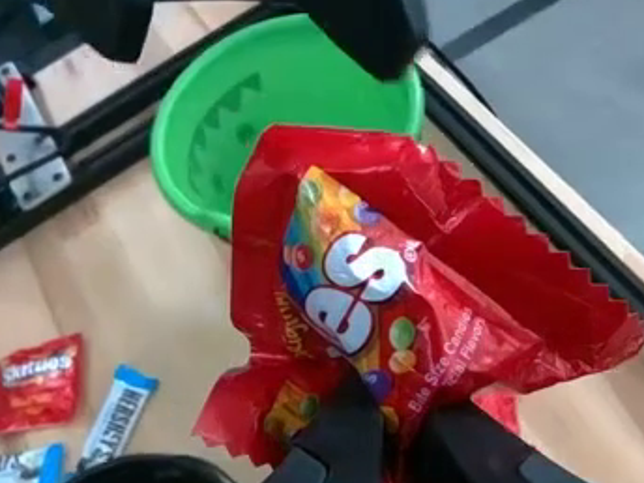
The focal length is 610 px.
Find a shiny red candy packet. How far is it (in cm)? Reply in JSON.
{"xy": [401, 283], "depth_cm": 9.2}
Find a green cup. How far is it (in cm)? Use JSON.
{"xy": [272, 77], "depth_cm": 42.5}
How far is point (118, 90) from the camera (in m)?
0.571
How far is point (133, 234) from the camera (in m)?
0.519
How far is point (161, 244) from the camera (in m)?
0.509
